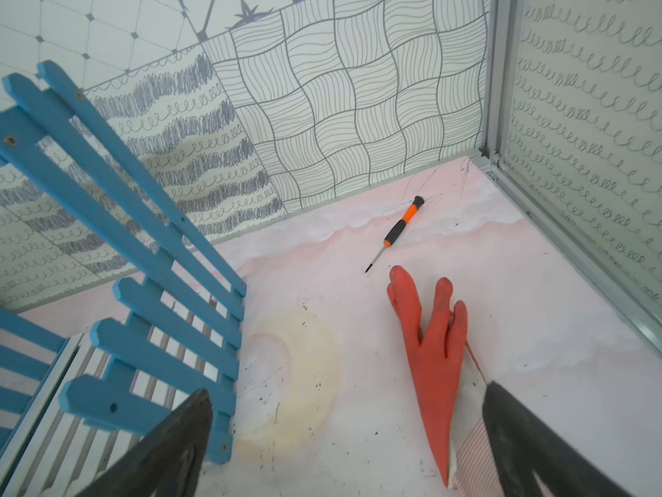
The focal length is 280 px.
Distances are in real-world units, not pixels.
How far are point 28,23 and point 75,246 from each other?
0.34 m

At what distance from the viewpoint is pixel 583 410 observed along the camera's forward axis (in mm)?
218

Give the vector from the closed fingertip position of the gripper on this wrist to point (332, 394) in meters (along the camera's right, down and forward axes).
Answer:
(-0.003, 0.091, 0.194)

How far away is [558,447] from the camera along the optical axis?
2.49 inches

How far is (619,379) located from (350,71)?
1.449 ft

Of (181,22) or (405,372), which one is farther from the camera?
(181,22)

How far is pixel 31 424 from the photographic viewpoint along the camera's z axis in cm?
36.0

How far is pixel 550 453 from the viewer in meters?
0.06

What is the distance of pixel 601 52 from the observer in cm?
26.6

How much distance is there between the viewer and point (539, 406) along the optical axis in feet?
0.75

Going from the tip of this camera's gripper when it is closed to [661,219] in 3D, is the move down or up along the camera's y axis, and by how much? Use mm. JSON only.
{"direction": "up", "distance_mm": 75}

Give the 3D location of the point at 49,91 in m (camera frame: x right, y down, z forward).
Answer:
(-0.211, -0.110, 0.216)

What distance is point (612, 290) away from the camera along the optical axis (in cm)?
26.6

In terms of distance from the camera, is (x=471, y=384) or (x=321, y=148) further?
(x=321, y=148)

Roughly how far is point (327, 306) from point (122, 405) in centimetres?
21.7

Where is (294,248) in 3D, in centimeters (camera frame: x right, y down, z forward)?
(-5.8, -0.1, 45.5)

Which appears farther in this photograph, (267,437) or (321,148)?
(321,148)

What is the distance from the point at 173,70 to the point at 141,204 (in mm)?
215

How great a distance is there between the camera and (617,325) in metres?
0.25

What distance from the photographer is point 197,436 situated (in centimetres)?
9.1

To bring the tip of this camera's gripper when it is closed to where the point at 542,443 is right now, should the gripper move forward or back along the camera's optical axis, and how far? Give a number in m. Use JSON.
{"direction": "back", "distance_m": 0.031}

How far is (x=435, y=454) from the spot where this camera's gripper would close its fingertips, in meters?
0.18

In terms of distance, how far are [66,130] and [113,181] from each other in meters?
0.04

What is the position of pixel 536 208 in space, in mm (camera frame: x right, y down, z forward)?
(290, -52, 378)

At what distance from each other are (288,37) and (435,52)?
21.2 centimetres

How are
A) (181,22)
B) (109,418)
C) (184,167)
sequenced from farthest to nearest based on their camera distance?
(184,167) → (181,22) → (109,418)

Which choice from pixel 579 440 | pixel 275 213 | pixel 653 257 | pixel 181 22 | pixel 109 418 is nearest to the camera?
pixel 109 418
